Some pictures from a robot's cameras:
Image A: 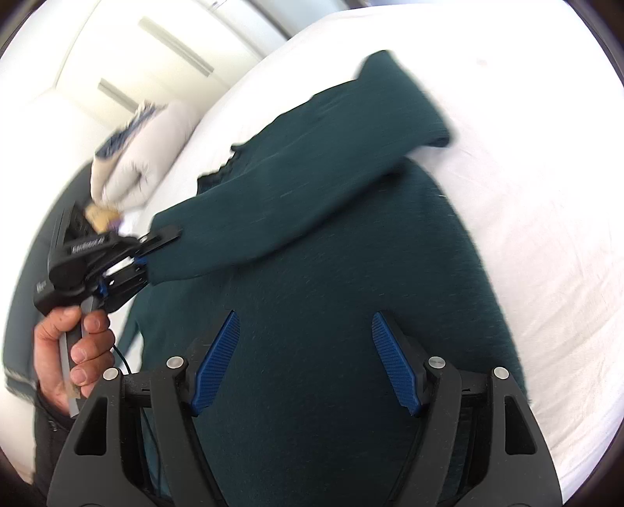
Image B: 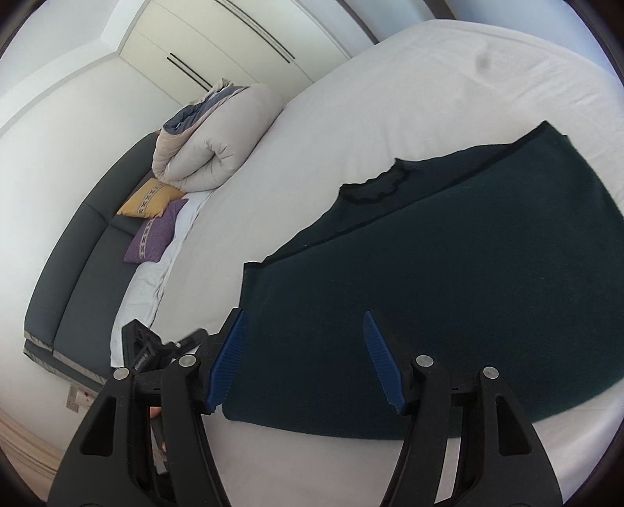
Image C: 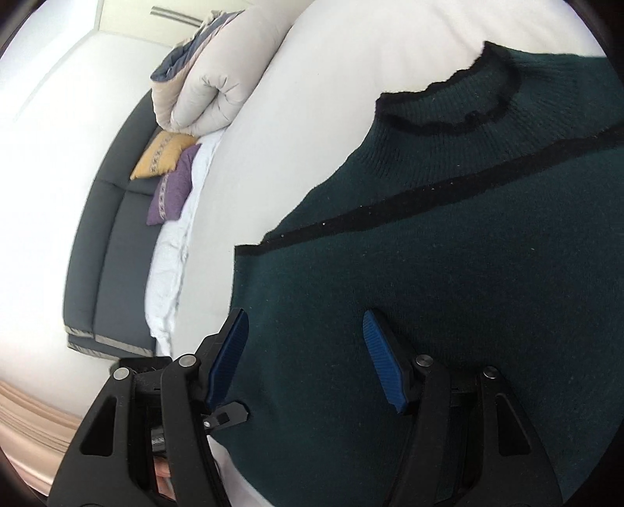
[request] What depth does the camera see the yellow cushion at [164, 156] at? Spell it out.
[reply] One thousand ten millimetres.
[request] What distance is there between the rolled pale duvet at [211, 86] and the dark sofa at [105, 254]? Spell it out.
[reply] One thousand one hundred forty-four millimetres.
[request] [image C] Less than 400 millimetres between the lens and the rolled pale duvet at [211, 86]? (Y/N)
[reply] N.
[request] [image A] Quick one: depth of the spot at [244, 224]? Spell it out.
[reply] Two hundred fourteen millimetres.
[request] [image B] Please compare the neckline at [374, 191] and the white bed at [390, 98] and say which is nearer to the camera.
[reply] The neckline.
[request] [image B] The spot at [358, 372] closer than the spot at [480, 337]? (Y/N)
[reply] N.
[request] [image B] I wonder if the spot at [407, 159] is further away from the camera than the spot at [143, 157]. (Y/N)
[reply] N.
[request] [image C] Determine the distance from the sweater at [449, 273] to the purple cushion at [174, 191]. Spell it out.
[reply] One thousand one hundred fifty-one millimetres.
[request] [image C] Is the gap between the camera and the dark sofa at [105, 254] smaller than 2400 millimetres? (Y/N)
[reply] Y.
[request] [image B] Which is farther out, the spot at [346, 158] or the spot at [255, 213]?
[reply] The spot at [255, 213].
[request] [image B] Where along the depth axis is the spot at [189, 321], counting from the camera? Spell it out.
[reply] Five hundred fifty-three millimetres.
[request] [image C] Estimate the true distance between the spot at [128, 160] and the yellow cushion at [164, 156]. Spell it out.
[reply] Four hundred forty-eight millimetres.
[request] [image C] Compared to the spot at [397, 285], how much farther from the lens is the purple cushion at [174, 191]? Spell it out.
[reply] Eight hundred fifty millimetres.
